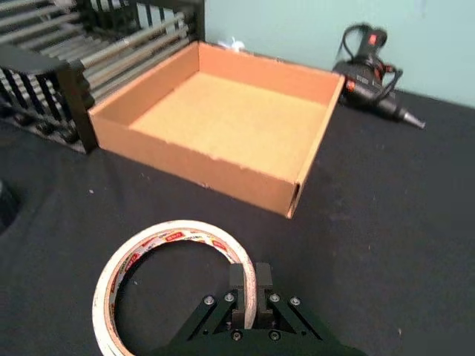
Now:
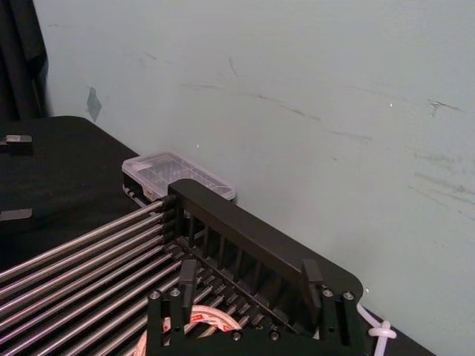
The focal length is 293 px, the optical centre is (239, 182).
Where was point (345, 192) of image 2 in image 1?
out of view
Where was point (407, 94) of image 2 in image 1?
out of view
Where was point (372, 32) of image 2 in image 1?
out of view
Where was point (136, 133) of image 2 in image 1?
out of view
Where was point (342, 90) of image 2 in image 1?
out of view
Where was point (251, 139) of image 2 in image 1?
out of view
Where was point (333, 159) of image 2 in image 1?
out of view
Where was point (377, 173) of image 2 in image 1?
out of view
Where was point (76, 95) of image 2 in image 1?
out of view
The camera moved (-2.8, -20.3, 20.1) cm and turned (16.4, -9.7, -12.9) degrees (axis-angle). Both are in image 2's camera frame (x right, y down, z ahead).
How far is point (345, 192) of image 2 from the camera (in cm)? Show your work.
Same point in image 1: out of view, so can't triangulate
Depth ≈ 30.2 cm
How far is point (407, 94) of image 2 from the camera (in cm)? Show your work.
Same point in image 1: out of view, so can't triangulate
Depth ≈ 23.8 cm
